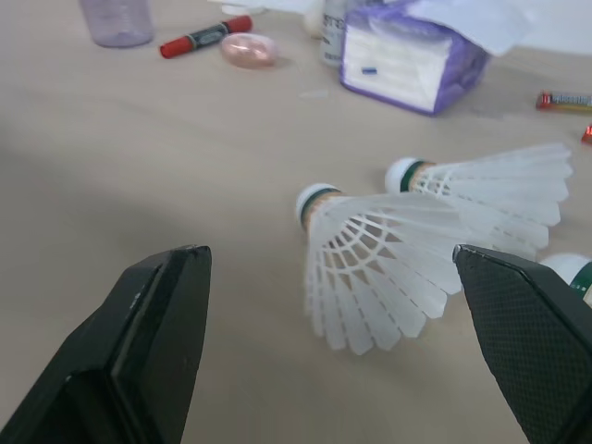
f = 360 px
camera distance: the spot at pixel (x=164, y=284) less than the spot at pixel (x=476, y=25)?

Yes

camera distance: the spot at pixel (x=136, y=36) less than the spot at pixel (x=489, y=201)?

No

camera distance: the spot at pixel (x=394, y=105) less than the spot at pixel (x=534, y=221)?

No

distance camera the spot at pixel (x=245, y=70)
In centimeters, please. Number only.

34.1

